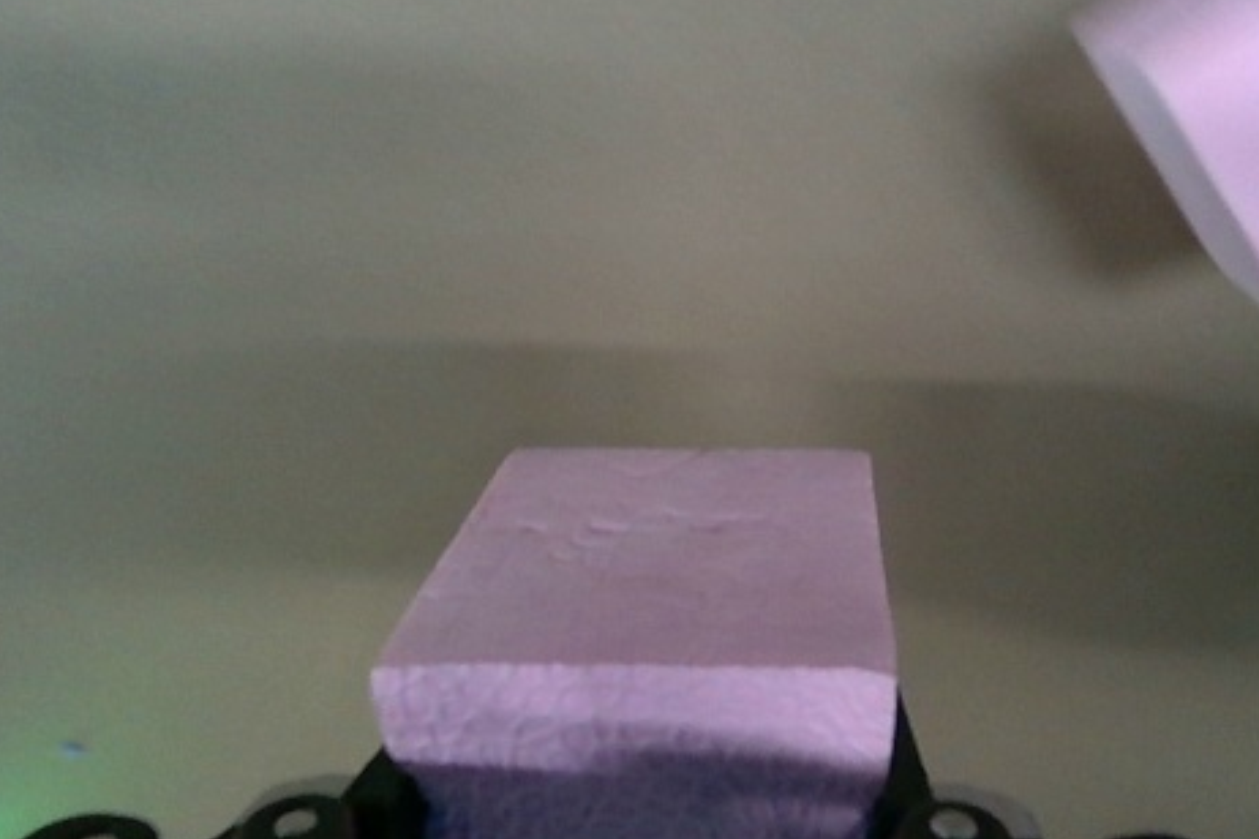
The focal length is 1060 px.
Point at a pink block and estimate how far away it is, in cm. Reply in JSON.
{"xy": [633, 687], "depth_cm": 12.0}
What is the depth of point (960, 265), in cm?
25.2
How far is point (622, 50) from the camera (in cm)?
23.9
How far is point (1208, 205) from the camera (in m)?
0.199
